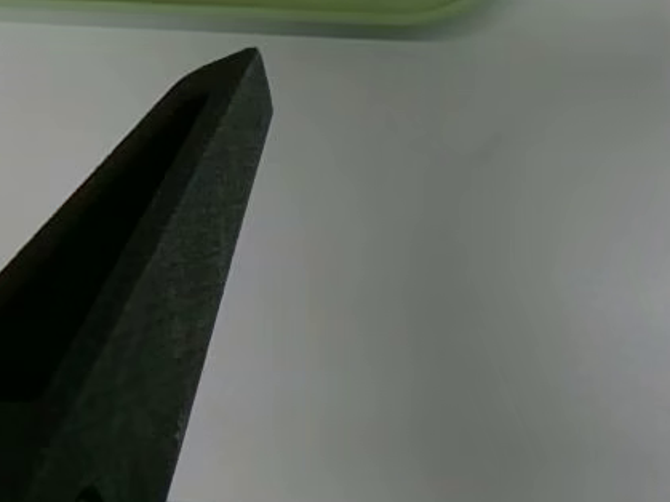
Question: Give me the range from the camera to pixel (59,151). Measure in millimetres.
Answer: 342mm, roughly.

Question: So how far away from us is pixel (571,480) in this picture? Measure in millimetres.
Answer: I'd say 295mm.

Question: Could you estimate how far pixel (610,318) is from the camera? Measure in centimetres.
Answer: Looks like 28.7cm.

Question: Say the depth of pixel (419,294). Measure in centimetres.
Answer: The depth is 30.6cm.

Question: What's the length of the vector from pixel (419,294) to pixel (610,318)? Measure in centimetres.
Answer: Estimated: 5.6cm.

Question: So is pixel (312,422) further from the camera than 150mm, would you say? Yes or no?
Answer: yes

